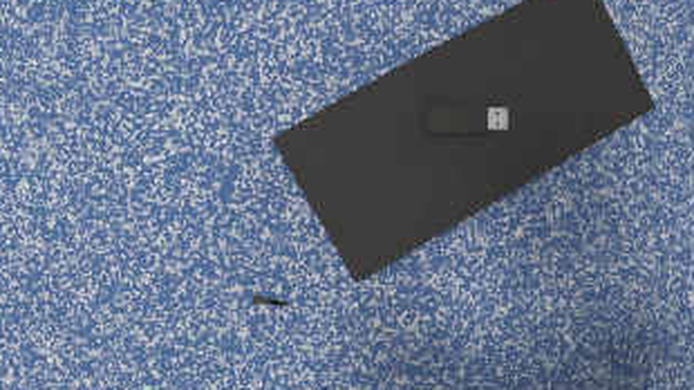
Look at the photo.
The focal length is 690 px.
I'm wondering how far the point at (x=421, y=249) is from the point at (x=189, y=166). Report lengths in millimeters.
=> 150 mm
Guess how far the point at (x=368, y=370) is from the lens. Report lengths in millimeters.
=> 421 mm
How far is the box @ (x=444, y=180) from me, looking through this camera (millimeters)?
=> 383 mm
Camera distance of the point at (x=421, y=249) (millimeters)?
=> 420 mm
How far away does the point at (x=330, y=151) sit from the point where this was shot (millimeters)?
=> 379 mm
